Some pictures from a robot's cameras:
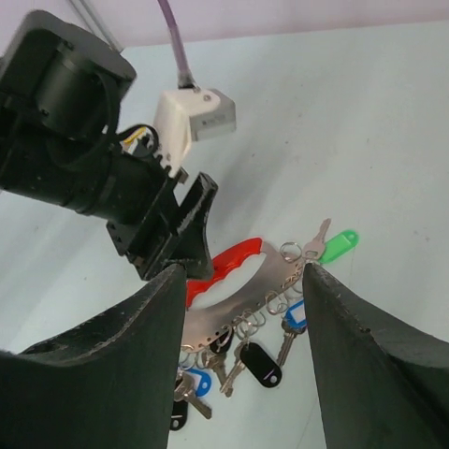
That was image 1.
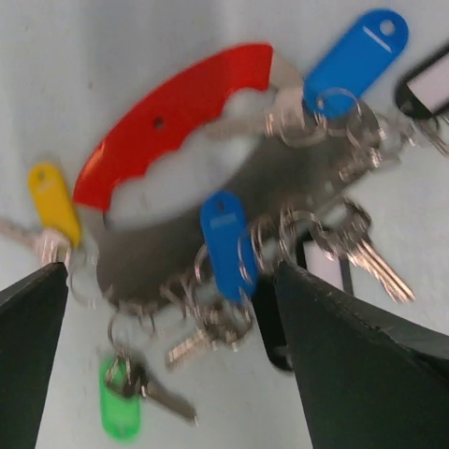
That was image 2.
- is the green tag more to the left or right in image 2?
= left
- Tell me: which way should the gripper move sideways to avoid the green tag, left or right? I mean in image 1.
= left
